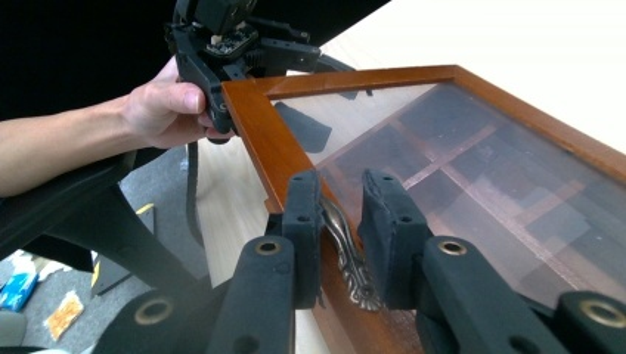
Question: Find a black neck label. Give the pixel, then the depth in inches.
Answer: I can't answer that: there isn't a black neck label in the photo.

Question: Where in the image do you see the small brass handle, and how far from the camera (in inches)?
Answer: 347,250, 3.9 in

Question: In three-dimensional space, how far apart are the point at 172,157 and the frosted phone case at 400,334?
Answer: I can't see the frosted phone case here.

